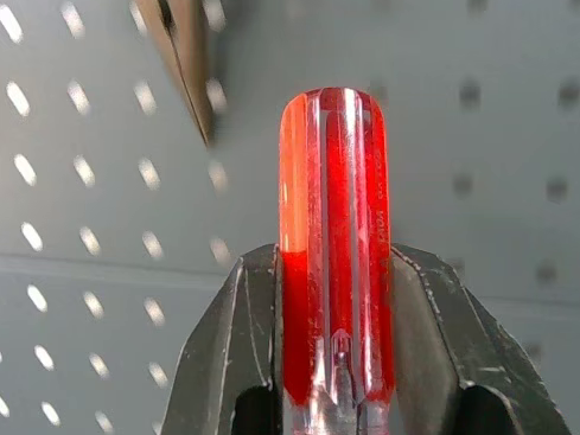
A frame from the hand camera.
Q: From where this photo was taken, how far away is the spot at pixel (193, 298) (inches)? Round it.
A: It's about 6 inches away.
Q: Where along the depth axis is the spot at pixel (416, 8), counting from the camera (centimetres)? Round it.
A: Around 12 centimetres.
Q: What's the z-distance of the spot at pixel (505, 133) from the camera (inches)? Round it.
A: The camera is 5 inches from the spot at pixel (505, 133).
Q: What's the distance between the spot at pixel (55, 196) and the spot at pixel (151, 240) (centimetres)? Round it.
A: Just about 4 centimetres.
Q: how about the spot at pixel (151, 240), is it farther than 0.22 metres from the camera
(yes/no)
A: No
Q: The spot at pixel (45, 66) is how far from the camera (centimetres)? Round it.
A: It's 15 centimetres away.
